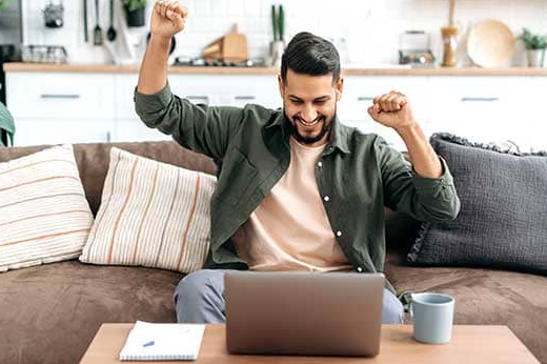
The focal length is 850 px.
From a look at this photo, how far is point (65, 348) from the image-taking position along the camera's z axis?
2243mm

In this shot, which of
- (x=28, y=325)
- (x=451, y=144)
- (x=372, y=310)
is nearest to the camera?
(x=372, y=310)

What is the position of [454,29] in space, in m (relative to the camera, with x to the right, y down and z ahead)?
(1.11, -0.93, 5.18)

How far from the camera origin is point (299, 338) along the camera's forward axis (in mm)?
1606

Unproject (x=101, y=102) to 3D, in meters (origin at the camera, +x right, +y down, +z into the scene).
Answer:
(-0.97, -0.45, 4.80)

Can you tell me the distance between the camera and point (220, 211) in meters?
2.31

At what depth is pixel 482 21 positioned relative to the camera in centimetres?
533

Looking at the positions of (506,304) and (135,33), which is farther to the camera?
(135,33)

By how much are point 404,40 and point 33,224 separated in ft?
10.9

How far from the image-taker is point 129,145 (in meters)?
2.89

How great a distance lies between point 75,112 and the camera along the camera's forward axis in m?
4.80

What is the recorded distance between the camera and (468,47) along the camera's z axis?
5.29 meters

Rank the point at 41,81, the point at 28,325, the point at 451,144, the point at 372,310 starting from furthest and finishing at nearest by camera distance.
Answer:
1. the point at 41,81
2. the point at 451,144
3. the point at 28,325
4. the point at 372,310

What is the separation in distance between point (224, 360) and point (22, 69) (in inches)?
138

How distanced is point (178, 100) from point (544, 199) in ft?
3.81

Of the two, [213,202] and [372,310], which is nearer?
[372,310]

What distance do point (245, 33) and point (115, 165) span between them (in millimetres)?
2733

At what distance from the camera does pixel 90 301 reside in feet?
7.60

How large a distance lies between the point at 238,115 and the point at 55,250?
72cm

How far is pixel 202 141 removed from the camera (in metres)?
2.41

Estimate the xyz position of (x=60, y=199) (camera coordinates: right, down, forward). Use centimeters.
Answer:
(-67, 5, 268)

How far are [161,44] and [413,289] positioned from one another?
98 centimetres

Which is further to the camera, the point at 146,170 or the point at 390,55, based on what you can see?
the point at 390,55
